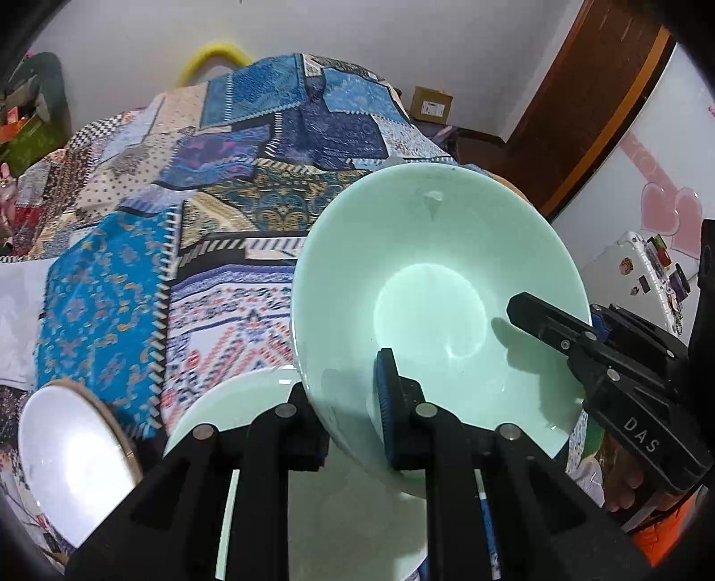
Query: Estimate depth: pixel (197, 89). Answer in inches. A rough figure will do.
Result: Roughly 19 in
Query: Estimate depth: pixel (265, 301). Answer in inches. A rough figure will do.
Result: Roughly 9 in
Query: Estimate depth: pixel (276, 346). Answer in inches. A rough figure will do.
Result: Roughly 8 in
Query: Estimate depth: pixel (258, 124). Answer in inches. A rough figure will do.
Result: Roughly 19 in
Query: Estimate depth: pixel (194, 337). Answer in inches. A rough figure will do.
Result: Roughly 8 in
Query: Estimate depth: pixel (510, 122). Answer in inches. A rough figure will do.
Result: Roughly 68 in
